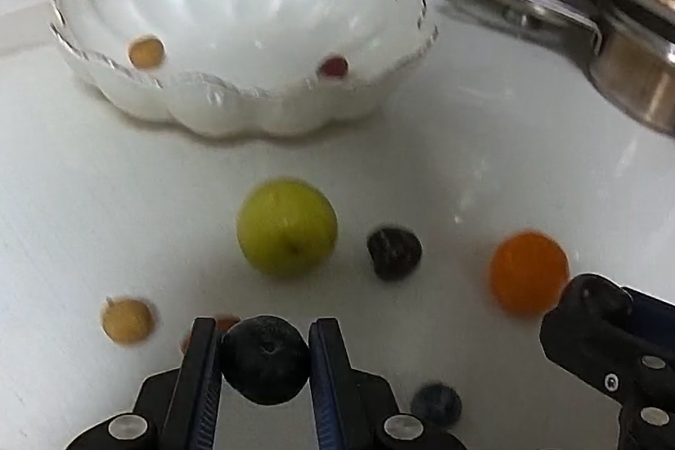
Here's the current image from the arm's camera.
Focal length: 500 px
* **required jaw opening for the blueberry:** 2.3 cm.
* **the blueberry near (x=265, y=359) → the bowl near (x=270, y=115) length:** 19.1 cm.
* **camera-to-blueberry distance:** 11.3 cm.
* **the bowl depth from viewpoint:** 28.3 cm.
